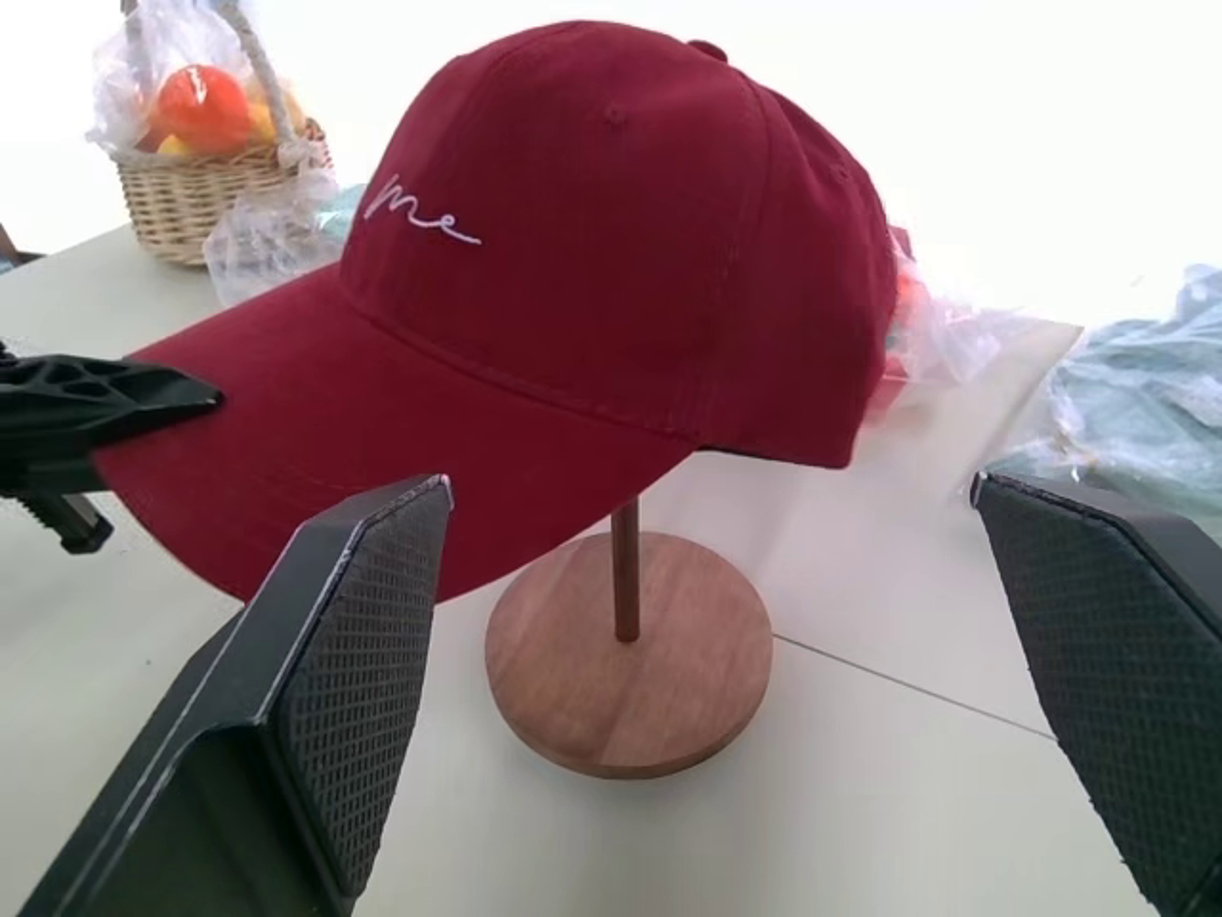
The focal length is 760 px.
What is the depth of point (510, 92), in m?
0.202
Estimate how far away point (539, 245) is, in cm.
19.7
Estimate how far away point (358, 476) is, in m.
0.183
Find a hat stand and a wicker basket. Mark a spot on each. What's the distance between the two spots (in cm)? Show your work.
Hat stand: at (629, 648), depth ~ 35.4 cm
Wicker basket: at (201, 182), depth ~ 67.2 cm
Offset in the image plane ~ 50.0 cm
Depth offset = 67.2 - 35.4 = 31.8 cm
Total distance = sqrt(offset in the image plane**2 + depth offset**2) = sqrt(50.0**2 + 31.8**2) = 59.3 cm
